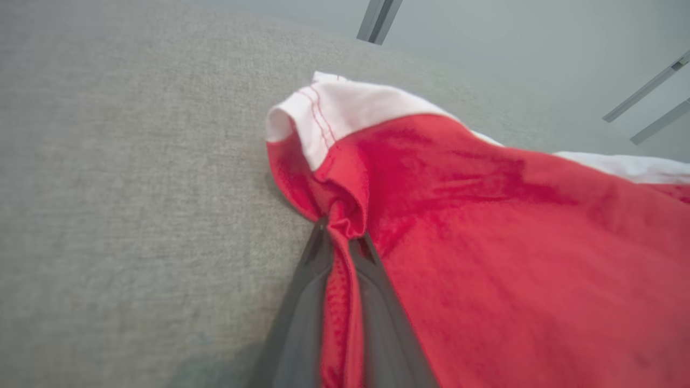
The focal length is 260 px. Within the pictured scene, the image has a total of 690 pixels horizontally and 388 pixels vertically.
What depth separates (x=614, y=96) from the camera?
33.72 inches

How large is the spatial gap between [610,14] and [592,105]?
37.2 centimetres

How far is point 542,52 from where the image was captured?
0.653 meters

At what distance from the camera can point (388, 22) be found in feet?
1.715

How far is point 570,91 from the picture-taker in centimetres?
79.3

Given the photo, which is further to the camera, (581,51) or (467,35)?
(581,51)

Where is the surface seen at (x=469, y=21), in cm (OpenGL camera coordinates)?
(26.6, 39.8, -55.2)

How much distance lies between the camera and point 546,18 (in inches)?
22.60

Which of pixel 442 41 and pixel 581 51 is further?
pixel 581 51

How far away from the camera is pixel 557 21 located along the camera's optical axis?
586mm

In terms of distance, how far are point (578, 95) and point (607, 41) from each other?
19.2cm

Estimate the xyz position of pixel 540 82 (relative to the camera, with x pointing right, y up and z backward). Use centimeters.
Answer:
(56.2, 35.9, -73.7)

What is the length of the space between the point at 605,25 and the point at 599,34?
2.4 centimetres

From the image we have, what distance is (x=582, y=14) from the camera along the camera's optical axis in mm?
577

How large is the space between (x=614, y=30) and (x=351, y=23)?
693 millimetres

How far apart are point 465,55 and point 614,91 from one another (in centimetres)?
64.1

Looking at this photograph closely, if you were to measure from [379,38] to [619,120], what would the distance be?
3.169ft

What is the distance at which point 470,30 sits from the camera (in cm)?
57.1

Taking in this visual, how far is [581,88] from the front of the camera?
793mm

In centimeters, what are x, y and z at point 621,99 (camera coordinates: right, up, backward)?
(97.3, 37.8, -87.4)
